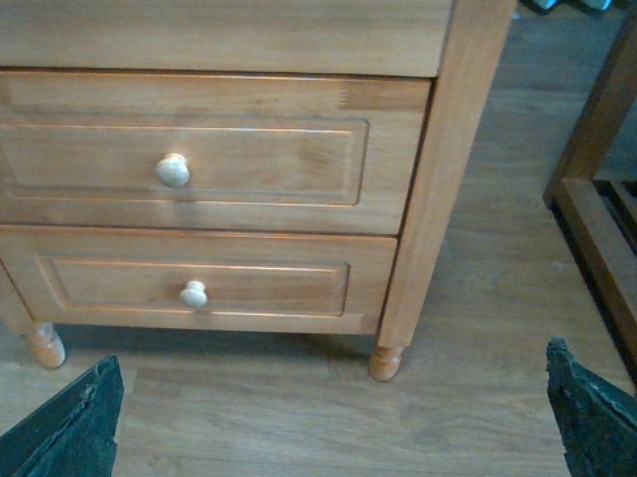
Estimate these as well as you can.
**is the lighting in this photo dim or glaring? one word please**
dim

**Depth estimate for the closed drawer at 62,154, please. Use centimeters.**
38.9 cm

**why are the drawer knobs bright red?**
the drawer knobs aren't red, they're a whitish colour.

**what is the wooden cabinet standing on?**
it's standing on a wood-look floor.

